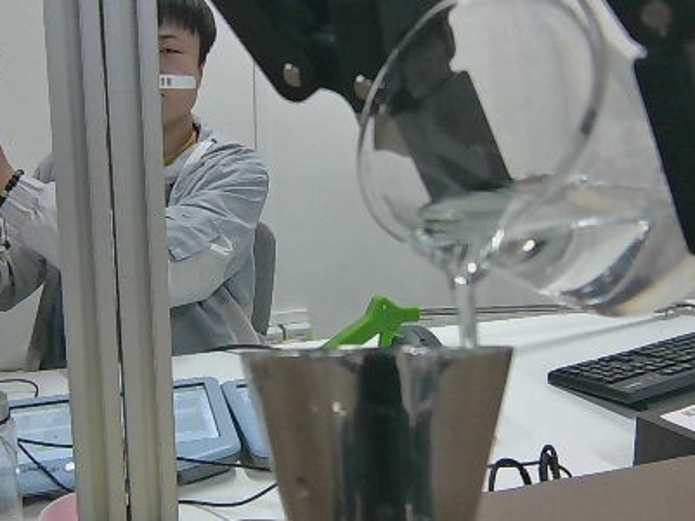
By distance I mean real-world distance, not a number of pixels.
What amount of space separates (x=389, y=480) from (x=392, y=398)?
0.013 m

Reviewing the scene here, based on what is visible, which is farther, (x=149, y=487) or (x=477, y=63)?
(x=149, y=487)

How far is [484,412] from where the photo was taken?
0.430 feet

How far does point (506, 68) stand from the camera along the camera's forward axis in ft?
0.569

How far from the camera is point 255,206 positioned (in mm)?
1296

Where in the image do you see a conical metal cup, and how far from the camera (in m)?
(376,488), 0.125 m

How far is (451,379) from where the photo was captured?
125mm

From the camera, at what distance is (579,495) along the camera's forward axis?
0.627m

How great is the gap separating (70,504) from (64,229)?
29.0cm

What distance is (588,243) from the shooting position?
7.16 inches

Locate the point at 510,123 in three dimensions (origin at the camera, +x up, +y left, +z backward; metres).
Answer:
(0.030, -0.035, -0.175)

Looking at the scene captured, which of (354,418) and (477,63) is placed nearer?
(354,418)

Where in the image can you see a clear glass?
[513,167]

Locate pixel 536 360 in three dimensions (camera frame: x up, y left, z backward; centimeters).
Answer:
(-15.0, -28.2, -121.8)

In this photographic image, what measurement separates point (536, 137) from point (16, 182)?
1.068 meters

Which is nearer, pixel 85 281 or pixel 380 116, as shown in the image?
pixel 380 116

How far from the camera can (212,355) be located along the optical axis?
1224 mm

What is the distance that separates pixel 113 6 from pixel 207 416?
592mm

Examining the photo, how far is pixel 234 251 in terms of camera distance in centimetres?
125.1
